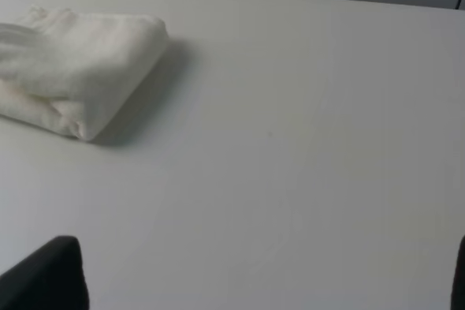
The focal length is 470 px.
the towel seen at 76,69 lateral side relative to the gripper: left
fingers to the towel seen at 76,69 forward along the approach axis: 356mm
